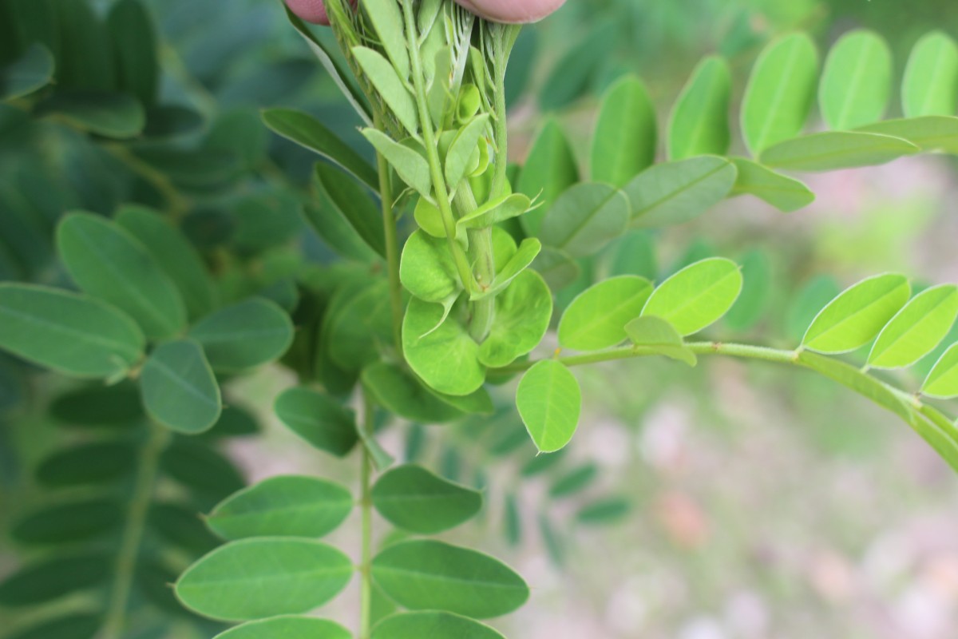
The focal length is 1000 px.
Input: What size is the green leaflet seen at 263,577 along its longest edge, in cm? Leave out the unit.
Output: 3.1
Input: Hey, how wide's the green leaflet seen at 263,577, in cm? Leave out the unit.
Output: 1.4
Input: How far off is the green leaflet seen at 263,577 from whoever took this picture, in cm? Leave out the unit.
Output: 17.4
